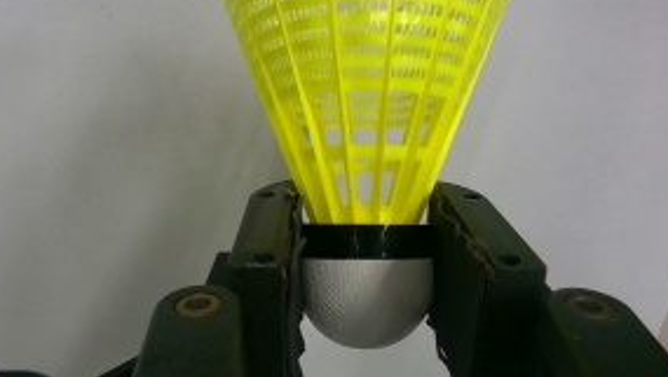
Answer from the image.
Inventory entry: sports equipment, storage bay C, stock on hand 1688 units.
Distance of the point at 469,291 from the lens?
7.5 centimeters

If you measured straight from the yellow skirt near 366,57 to the point at 469,291 with a ruler, what would you get?
3.7 centimeters

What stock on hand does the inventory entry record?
1688 units

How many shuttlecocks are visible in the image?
There is one shuttlecock.

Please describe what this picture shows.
A shuttlecock with a yellow mesh skirt, a black band and a pale rounded base is positioned between the two dark jaws of a gripper against a plain grey background.

The point at 132,305 farther than the cork near 366,296 by?
6.6 centimeters

